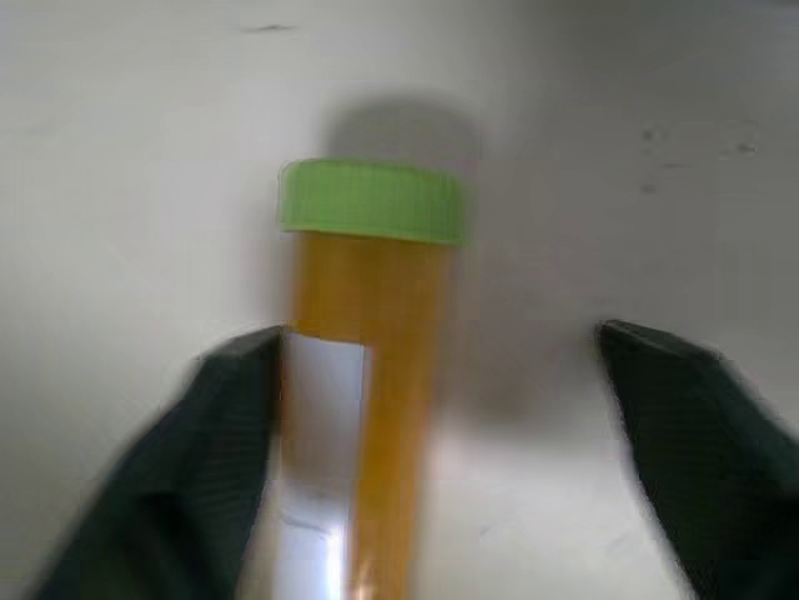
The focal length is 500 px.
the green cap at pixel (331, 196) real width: 1 cm.
